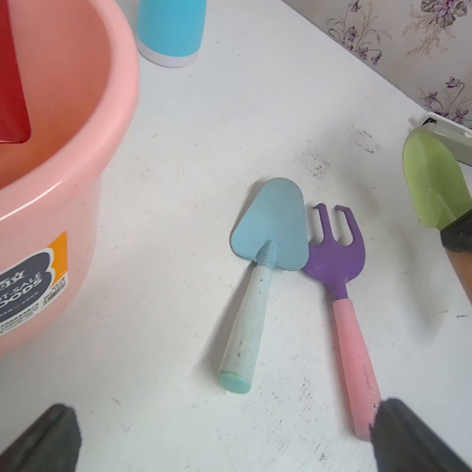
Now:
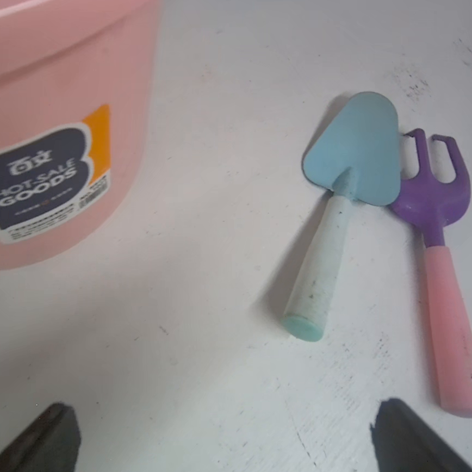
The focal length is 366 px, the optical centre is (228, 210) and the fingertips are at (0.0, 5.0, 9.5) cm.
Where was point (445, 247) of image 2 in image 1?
[348, 300]
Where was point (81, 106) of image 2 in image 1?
[48, 238]
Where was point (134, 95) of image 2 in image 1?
[85, 219]
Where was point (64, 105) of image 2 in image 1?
[36, 241]
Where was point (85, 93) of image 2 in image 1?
[51, 231]
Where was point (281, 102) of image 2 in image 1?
[209, 190]
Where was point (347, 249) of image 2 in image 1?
[270, 310]
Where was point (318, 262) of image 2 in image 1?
[244, 324]
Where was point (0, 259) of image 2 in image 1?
out of view
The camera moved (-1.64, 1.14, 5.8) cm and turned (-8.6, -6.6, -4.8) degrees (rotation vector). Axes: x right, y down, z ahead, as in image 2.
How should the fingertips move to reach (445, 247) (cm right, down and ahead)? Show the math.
Match in image 1: (348, 300)
Lens distortion: small
With the camera's turn undone = (348, 300) rotated by (8.6, 6.6, 4.8) degrees = (387, 258)
Parallax in x = 387 - 445 = -58 px
Pixels from centre = 387 - 228 = 159 px
Depth = (focal length · move right - pixels from centre · move ahead) / parallax = (366 · (-1.64) - 159 · 5.8) / (-58) = (-600.24 - 922.2) / (-58) = -1522.44 / (-58) = 26.2 cm
Right of the camera ≈ 15.5 cm
Down from the camera ≈ 2.5 cm
From the fingertips = (right, down, depth) - fingertips = (15.5, 2.5, 26.2) - (0.0, 5.0, 9.5) = (15.5, -2.5, 16.7) cm
Is that point where the fingertips would close? no
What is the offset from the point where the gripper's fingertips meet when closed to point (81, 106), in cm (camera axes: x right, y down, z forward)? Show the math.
Match in image 1: (48, 238)
Lens distortion: small, but non-square pixels can throw off triangulation
Estimated depth ≈ 11.7 cm
Right of the camera ≈ -4.7 cm
Down from the camera ≈ -3.1 cm
From the fingertips = (right, down, depth) - fingertips = (-4.7, -3.1, 11.7) - (0.0, 5.0, 9.5) = (-4.7, -8.1, 2.2) cm
Is that point where the fingertips would close? no
